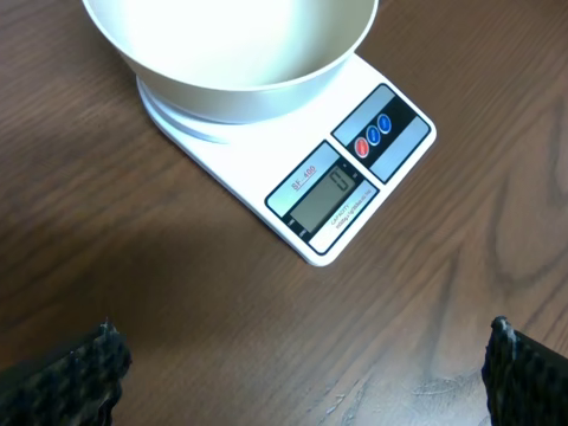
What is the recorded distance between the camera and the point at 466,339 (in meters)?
0.259

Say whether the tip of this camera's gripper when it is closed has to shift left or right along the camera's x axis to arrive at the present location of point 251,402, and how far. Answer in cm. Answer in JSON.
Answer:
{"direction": "left", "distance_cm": 2.5}

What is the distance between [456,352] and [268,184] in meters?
0.173

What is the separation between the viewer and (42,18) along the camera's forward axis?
323 millimetres

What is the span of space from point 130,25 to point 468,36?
29.6 cm

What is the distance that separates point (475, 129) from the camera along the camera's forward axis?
0.319 meters

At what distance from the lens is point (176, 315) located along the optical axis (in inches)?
9.94

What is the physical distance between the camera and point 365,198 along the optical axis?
0.899 ft

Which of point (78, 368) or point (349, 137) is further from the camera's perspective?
point (349, 137)

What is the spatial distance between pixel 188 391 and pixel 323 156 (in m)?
0.176

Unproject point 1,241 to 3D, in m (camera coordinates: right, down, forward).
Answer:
(-0.183, 0.019, 0.261)

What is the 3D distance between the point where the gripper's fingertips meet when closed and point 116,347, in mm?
47

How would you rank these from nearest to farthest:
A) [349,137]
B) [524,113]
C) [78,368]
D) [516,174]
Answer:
1. [78,368]
2. [349,137]
3. [516,174]
4. [524,113]

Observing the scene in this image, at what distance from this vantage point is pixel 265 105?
8.41 inches

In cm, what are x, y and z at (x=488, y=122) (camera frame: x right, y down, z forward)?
(17.8, -7.9, 32.3)

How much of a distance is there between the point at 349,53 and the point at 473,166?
0.540 feet

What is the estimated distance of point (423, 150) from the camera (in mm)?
293

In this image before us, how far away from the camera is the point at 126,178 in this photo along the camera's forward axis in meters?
0.282

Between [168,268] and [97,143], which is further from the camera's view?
[97,143]

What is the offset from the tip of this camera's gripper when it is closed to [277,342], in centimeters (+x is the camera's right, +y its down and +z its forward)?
(-0.9, 5.0, 15.6)

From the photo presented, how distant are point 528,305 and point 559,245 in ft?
0.197

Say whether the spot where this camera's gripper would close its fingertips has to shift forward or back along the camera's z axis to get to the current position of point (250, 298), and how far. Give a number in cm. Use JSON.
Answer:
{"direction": "forward", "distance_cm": 16.4}

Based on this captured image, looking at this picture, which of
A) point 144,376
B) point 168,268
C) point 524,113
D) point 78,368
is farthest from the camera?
point 524,113

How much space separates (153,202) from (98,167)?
0.158ft

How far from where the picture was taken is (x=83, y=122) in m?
0.294

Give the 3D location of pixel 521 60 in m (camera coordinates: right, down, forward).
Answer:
(0.227, -0.145, 0.350)

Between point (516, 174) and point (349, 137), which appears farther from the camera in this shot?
point (516, 174)
